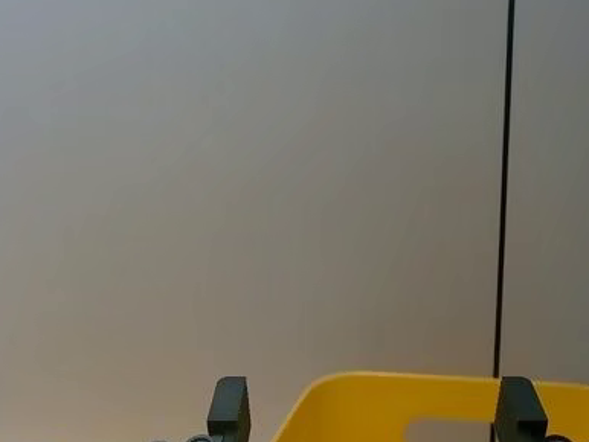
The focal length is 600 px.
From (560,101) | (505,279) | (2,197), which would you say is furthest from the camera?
(2,197)

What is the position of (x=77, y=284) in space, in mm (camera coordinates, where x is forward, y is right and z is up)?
(446, -158, -47)

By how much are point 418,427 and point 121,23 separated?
13.81 inches

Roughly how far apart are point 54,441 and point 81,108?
261mm

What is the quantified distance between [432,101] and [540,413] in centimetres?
27.7

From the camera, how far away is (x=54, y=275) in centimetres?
44.6

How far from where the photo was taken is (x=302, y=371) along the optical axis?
440mm

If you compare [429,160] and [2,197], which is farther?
[2,197]

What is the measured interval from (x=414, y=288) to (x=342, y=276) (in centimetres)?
5.2

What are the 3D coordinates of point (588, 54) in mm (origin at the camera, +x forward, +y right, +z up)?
(376, 186, 106)

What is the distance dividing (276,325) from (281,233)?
68 millimetres

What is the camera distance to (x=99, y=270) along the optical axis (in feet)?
1.449

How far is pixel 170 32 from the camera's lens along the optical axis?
40.4 cm

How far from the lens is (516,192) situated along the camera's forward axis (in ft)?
1.304

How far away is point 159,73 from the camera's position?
41.0cm

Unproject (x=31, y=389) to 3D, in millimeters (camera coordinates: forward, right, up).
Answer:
(468, -204, -131)

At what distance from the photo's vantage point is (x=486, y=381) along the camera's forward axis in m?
0.371

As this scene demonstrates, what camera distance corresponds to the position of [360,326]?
0.429m

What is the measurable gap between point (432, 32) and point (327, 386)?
23.7 centimetres

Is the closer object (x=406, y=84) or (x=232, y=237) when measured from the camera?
(x=406, y=84)

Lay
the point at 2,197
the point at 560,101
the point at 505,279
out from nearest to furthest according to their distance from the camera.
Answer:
1. the point at 560,101
2. the point at 505,279
3. the point at 2,197

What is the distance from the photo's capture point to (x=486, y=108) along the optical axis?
0.391m
